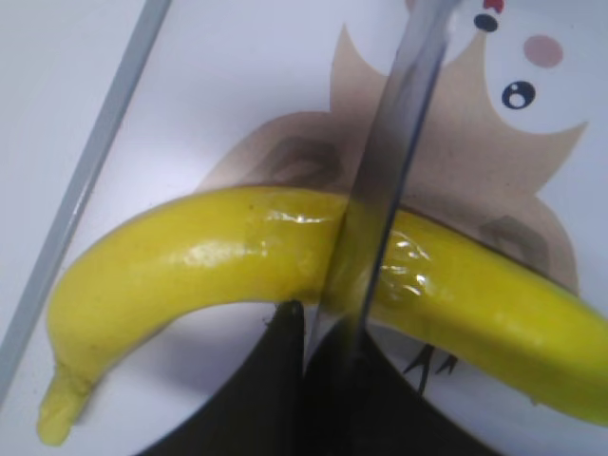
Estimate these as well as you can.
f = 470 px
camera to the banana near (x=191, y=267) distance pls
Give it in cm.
13.1 cm

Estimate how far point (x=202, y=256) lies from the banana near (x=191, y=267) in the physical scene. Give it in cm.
0.4 cm

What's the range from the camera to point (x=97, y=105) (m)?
0.163 m

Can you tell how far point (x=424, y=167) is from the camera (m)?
0.163 m

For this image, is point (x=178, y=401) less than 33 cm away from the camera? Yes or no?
yes

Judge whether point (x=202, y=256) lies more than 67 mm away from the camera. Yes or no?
yes

